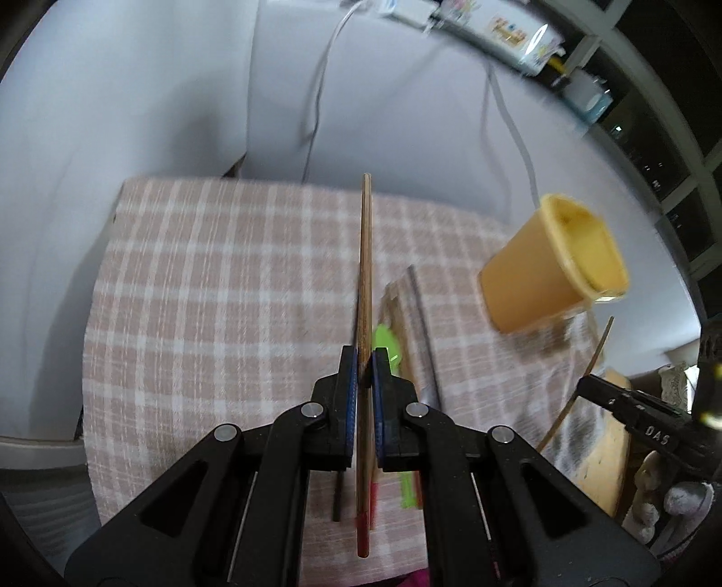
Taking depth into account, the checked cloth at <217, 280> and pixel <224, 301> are 2.2 centimeters apart.
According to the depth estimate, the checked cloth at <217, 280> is 22.7 centimeters from the camera.
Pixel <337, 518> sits 16.7 centimeters from the camera.
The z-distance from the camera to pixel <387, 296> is 27.3 centimeters.
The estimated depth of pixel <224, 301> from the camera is 22.1 centimeters.
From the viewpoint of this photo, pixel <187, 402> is 17.5 centimeters away.
